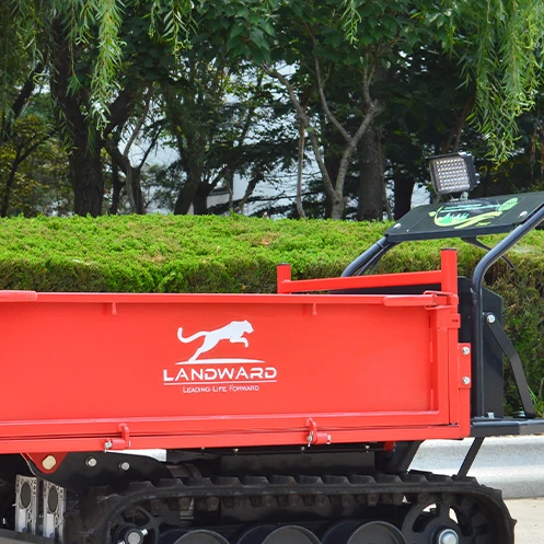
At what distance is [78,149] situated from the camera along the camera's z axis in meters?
16.5

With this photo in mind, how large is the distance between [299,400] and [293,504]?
1.78ft

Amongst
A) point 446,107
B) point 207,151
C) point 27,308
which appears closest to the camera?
point 27,308

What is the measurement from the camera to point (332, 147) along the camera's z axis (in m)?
20.0

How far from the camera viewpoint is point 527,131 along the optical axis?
63.2 feet

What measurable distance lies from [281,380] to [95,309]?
3.34 ft

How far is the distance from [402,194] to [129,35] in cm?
817

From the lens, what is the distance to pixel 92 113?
42.1 ft

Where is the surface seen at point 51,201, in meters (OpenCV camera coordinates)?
(-4.99, -1.59, 28.45)

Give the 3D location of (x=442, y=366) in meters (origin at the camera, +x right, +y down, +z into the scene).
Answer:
(0.89, 0.49, 6.53)

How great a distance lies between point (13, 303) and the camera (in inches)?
215

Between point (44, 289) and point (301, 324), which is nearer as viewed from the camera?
point (301, 324)

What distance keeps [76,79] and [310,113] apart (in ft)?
24.5

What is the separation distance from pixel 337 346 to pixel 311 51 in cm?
972

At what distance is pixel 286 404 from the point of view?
6.12 m

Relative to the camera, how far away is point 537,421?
6952 millimetres

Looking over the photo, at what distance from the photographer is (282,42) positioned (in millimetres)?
15333

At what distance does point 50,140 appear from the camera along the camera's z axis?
2564cm

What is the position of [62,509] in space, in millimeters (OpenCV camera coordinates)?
(-1010, 1147, 6004)

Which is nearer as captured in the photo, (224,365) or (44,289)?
(224,365)

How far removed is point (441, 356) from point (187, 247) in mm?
4395

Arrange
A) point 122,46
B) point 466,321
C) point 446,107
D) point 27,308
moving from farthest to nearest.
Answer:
1. point 446,107
2. point 122,46
3. point 466,321
4. point 27,308

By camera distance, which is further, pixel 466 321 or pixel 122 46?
pixel 122 46
